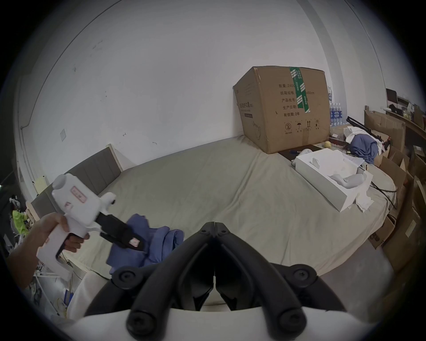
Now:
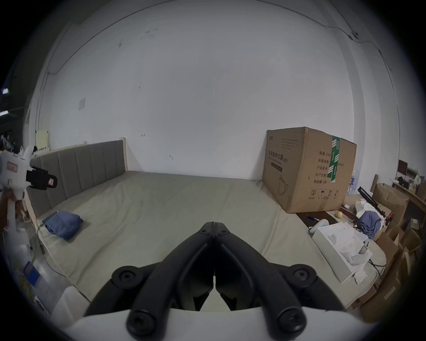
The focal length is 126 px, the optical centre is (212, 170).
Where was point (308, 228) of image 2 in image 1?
[290, 162]
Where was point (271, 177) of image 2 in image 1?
[248, 127]
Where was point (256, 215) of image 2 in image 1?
[235, 163]
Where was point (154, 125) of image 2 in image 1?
[130, 121]
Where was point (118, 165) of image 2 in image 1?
[112, 169]
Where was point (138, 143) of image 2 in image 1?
[122, 143]
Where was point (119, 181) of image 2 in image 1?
[117, 181]
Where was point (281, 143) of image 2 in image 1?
[244, 92]
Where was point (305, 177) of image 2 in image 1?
[272, 113]
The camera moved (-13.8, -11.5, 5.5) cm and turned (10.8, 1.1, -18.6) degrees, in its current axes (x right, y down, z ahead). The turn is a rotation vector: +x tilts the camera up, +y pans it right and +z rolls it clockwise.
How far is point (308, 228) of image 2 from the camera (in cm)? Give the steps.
In image 1: (290, 162)
Lens distortion: too large to triangulate
Estimated depth ≈ 47.7 cm
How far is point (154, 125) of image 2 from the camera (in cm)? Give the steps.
In image 1: (130, 121)
Lens distortion: too large to triangulate
Estimated depth ≈ 116.0 cm
